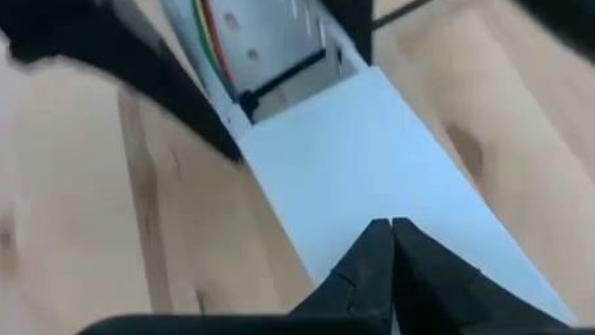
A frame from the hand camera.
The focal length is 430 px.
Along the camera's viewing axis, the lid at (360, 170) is 12.2 cm out.
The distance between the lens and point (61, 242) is 18.1 cm.
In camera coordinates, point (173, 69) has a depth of 14.3 cm.
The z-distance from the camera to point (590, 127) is 17.1 cm.
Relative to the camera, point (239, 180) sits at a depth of 18.2 cm.
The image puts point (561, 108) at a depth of 17.6 cm.
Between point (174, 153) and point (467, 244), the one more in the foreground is point (467, 244).
